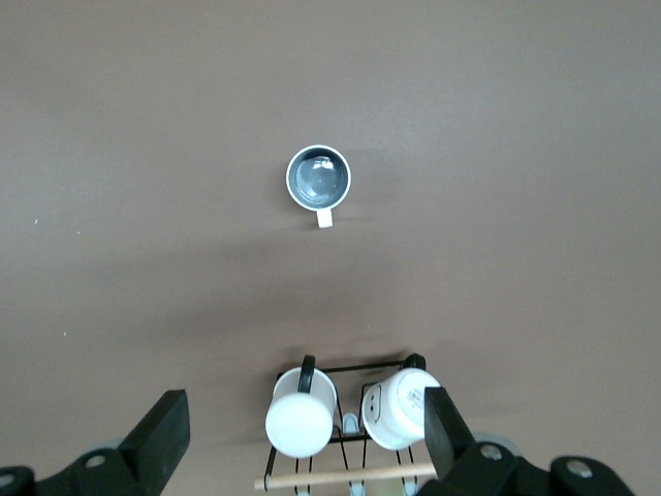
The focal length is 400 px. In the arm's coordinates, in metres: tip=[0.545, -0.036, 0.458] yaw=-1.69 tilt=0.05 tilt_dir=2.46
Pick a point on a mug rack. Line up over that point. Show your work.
Mug rack: pixel (351, 419)
Spot straight below the gripper: (330, 242)
Gap right in the picture ~ 0.028 m
Gap up in the picture ~ -0.209 m
Picture right, in the arm's axes = (cos(yaw), sin(yaw)) = (cos(-1.69), sin(-1.69)) = (-0.119, -0.993)
Picture up, in the arm's axes = (-sin(yaw), cos(yaw)) = (0.993, -0.119)
Move = gap right * picture right + gap up * picture up = 0.028 * (-0.119, -0.993) + (-0.209) * (0.993, -0.119) = (-0.211, -0.003) m
Goal = tip + move = (0.545, -0.036) + (-0.211, -0.003) = (0.334, -0.039) m
Length of the move = sqrt((-0.211)**2 + (-0.003)**2) = 0.211 m
Lined up to begin with (within 0.02 m)? 0.211 >= 0.02, so no
